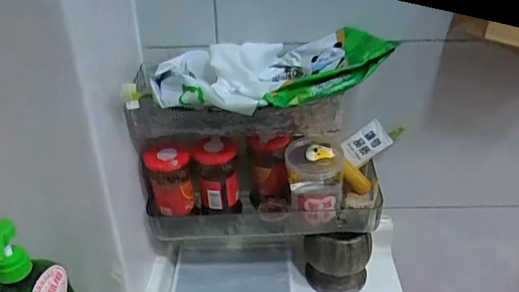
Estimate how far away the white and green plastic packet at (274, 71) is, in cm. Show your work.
Edge pixels: (150, 79), (398, 46)
True span: about 32.2 cm
Apparent span = sqrt((398 - 150)^2 + (79 - 46)^2) = 250 px
Focal length: about 470 px
Depth = focal length * true span / apparent span = 470 * 32.2 / 250 = 60.5 cm
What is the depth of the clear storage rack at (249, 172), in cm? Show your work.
Edge pixels: (142, 172), (375, 171)
True span: about 33.9 cm
Apparent span = sqrt((375 - 142)^2 + (172 - 171)^2) = 233 px
Depth = focal length * true span / apparent span = 470 * 33.9 / 233 = 68.4 cm
